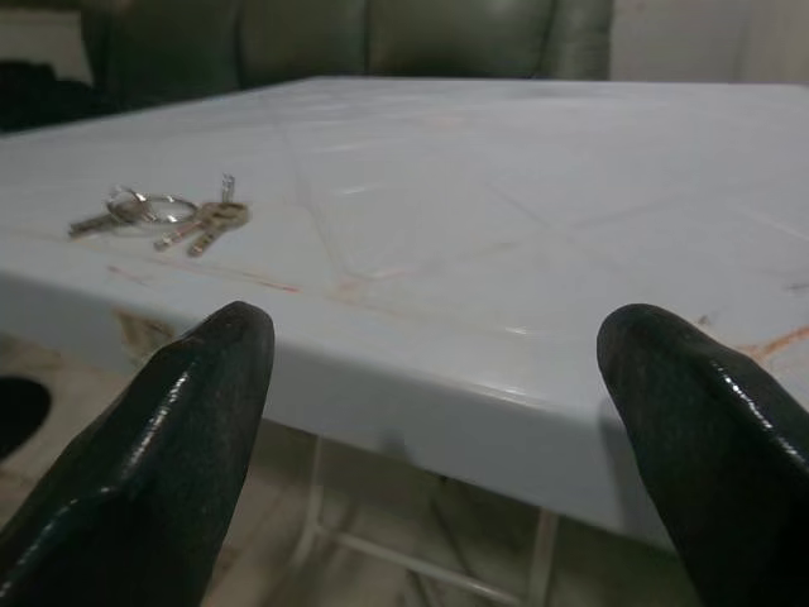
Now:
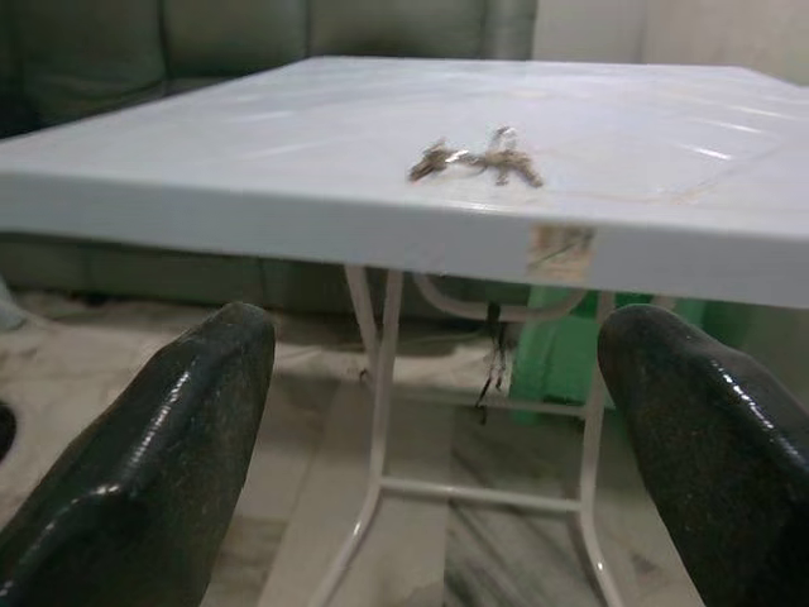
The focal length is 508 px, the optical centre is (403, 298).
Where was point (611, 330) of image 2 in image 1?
on the gripper
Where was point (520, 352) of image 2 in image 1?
hidden
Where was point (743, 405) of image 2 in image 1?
on the gripper
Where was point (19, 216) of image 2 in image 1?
out of view
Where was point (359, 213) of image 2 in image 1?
out of view
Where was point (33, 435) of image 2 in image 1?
[61, 423]
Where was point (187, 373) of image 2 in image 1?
on the gripper
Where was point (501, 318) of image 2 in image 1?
hidden
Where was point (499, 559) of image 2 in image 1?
out of view
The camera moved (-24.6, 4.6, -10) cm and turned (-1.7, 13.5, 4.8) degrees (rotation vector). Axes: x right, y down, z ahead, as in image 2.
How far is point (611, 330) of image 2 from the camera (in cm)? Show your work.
Same point in image 1: it moves with the camera, so can't triangulate
Estimated depth ≈ 9.9 cm
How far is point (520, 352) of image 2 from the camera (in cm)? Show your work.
Same point in image 1: hidden, so can't triangulate
Estimated depth ≈ 105.8 cm
